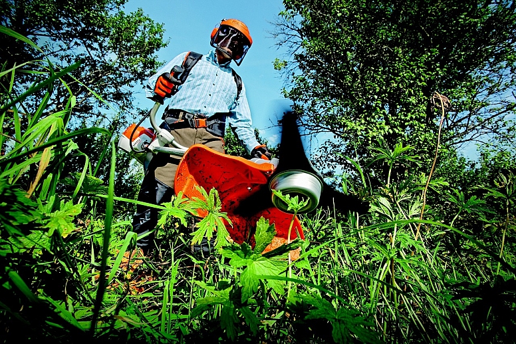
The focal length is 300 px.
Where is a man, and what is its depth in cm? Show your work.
Location: (198, 117)
Endpoints: (142, 249), (240, 21)
Span in the image = sqrt((240 - 142)^2 + (249 - 21)^2) = 248 px
Real span: about 169.7 cm
Depth = focal length * real span / span in the image = 300 * 169.7 / 248 = 205.3 cm
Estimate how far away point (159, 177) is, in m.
1.814
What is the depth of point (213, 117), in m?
2.116
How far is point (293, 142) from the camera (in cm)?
113.1
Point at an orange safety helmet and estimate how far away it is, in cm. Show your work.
Location: (231, 38)
Endpoints: (218, 24), (245, 53)
Span in the image = sqrt((245 - 218)^2 + (53 - 24)^2) = 40 px
Real span: about 28.4 cm
Depth = focal length * real span / span in the image = 300 * 28.4 / 40 = 213.0 cm
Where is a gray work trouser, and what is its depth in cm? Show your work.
Location: (165, 182)
Endpoints: (137, 245), (196, 129)
Span in the image = sqrt((196 - 137)^2 + (245 - 129)^2) = 130 px
Real span: about 82.1 cm
Depth = focal length * real span / span in the image = 300 * 82.1 / 130 = 189.5 cm
